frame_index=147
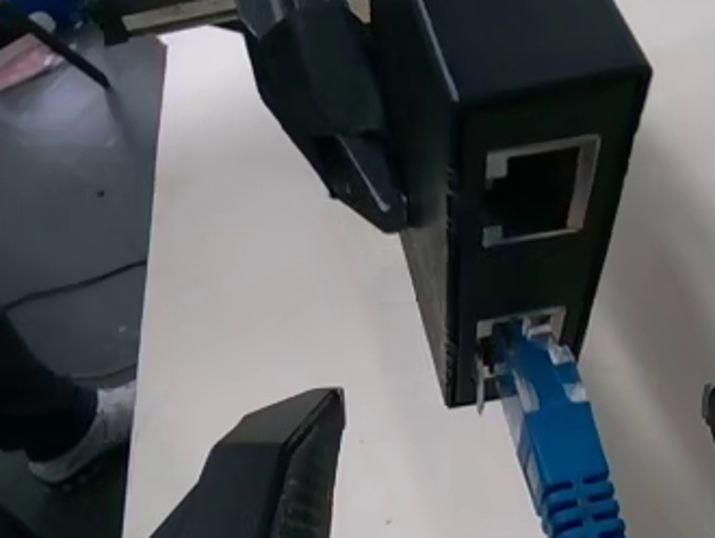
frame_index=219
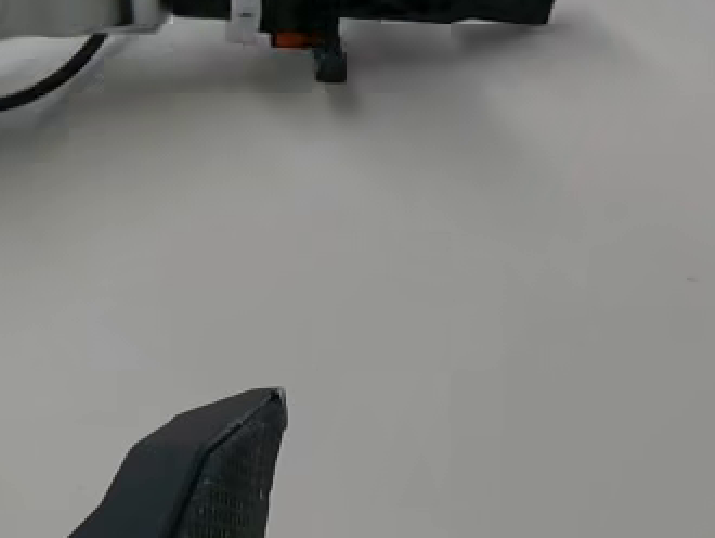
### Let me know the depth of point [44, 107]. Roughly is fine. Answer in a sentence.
The camera is 14 inches from point [44, 107].

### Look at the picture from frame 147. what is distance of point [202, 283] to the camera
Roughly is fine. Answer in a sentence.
The depth is 11 inches.

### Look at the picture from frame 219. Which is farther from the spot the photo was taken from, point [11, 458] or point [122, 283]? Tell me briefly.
Point [122, 283], by depth.

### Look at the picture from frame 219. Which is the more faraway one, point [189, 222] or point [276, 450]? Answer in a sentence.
Point [189, 222] is the farther one.

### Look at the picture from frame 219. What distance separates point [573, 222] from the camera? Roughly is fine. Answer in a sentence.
I'd estimate 11 inches.

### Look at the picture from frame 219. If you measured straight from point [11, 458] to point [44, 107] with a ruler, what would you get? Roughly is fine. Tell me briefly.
7 inches or so.

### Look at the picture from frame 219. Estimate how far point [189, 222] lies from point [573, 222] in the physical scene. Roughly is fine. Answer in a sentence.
That's roughly 5 inches.

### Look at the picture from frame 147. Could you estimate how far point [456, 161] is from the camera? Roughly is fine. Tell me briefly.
Approximately 4 inches.

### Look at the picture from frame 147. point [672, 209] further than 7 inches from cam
yes

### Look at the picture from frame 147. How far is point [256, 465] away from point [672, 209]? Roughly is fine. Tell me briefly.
roughly 7 inches

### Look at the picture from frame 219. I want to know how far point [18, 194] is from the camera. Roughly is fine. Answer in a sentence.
That's 12 inches.

